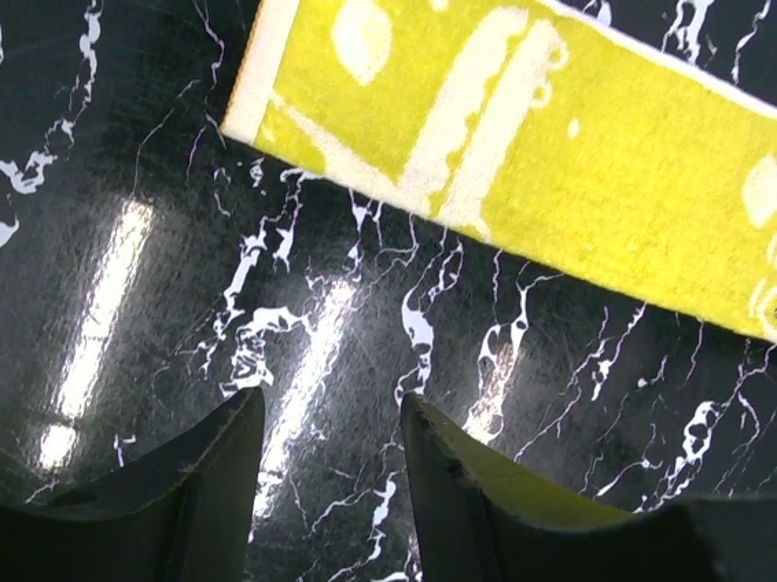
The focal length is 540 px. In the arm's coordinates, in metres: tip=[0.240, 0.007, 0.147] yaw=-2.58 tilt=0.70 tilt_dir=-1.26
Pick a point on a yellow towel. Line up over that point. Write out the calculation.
Yellow towel: at (516, 122)
Going straight down, the gripper lands at: (280, 321)
Offset right in the image ≈ 0.122 m
Offset up in the image ≈ 0.103 m
Image right, in the arm's axes = (cos(yaw), sin(yaw)) = (cos(-2.58), sin(-2.58)) = (-0.846, -0.533)
Image up, in the arm's axes = (-sin(yaw), cos(yaw)) = (0.533, -0.846)
Move = offset right × image right + offset up × image up = 0.122 × (-0.846, -0.533) + 0.103 × (0.533, -0.846) = (-0.048, -0.152) m
New position = tip + move = (0.240, 0.007) + (-0.048, -0.152) = (0.192, -0.145) m
Distance to move = √((-0.048)² + (-0.152)²) = 0.159 m
Lined up before the move (within 0.02 m)? 0.159 ≥ 0.02, so no
